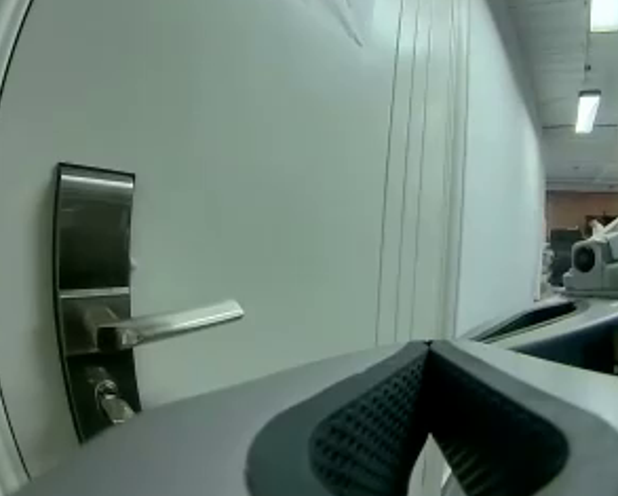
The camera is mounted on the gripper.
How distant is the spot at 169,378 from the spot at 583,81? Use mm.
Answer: 3449
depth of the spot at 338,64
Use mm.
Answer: 472
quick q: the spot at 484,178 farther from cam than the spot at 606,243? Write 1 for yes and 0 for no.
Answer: 1
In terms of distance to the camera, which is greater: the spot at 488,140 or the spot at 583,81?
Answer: spot at 583,81
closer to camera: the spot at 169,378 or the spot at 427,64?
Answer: spot at 169,378
